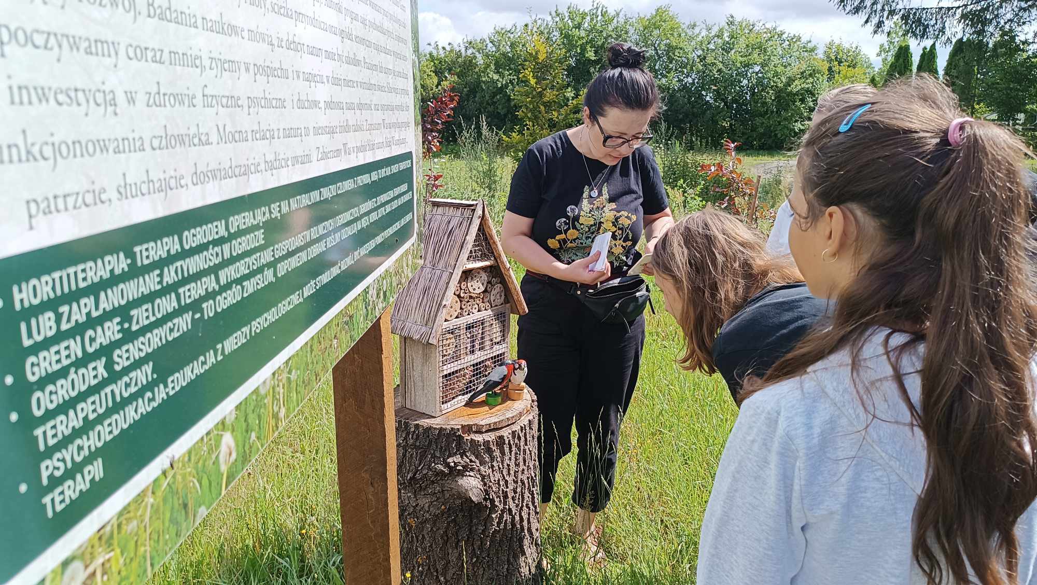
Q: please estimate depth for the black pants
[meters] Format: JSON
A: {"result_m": 2.8}
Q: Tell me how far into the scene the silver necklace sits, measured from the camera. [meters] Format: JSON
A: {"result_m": 2.7}
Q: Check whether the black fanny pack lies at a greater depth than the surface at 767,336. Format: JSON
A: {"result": true}
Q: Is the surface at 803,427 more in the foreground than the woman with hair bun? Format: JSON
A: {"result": true}
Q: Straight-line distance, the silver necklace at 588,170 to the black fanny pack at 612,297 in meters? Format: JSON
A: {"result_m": 0.4}
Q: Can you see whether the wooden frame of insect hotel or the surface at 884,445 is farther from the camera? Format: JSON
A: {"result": "wooden frame of insect hotel"}
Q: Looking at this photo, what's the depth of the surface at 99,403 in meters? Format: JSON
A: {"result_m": 1.0}
